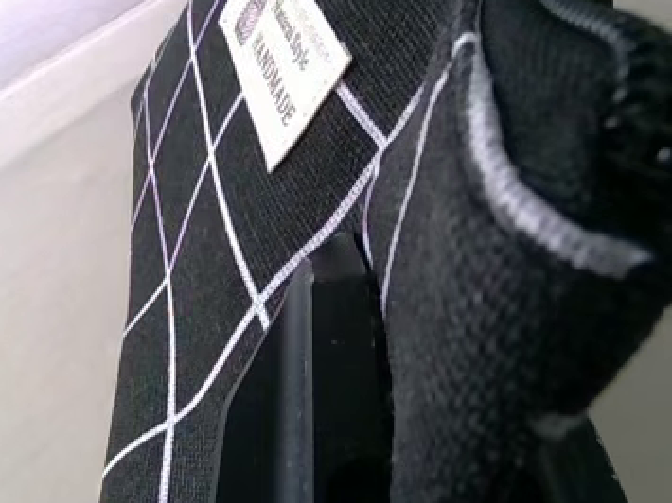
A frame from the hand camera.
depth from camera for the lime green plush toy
This image doesn't seem to have a lime green plush toy in it.
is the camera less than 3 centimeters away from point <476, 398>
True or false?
false
